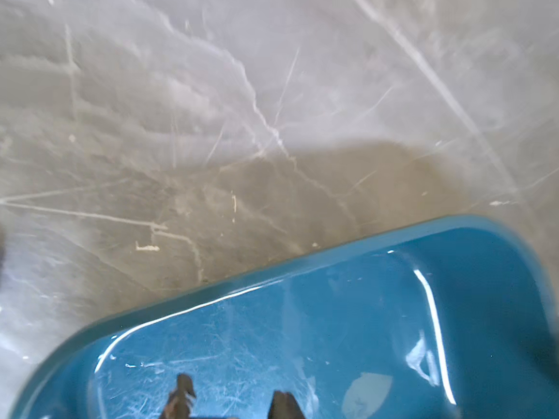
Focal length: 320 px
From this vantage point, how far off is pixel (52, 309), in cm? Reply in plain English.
Pixel (52, 309) lies at roughly 15.2 cm from the camera.
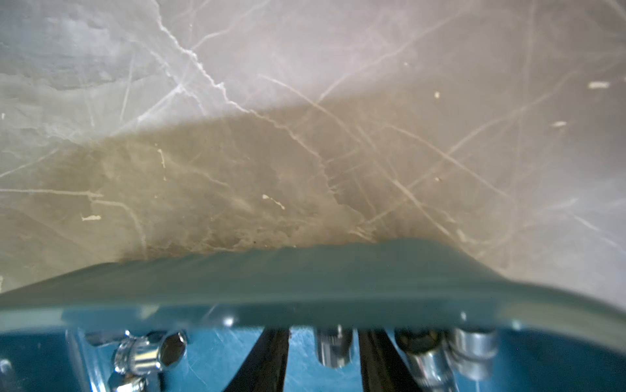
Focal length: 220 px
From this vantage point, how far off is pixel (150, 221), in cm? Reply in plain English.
Pixel (150, 221) lies at roughly 11.7 cm from the camera.
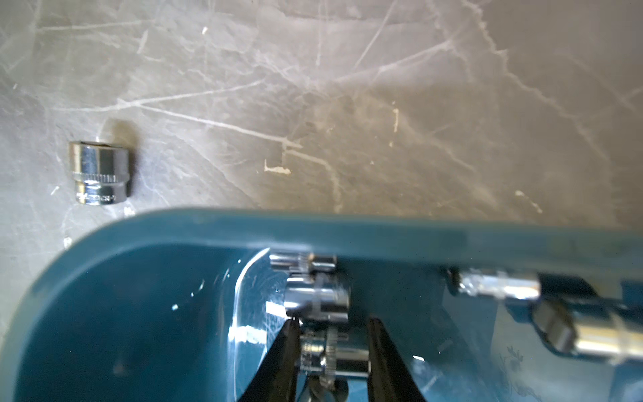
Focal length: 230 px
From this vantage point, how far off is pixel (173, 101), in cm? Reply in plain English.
Pixel (173, 101) lies at roughly 11.1 cm from the camera.
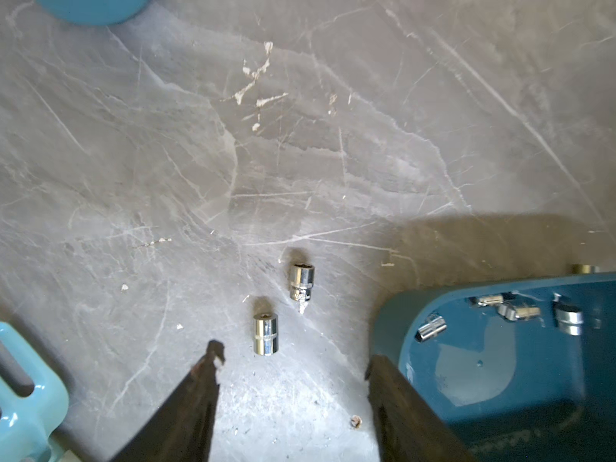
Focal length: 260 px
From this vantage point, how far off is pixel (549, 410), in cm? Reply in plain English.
Pixel (549, 410) lies at roughly 27.0 cm from the camera.
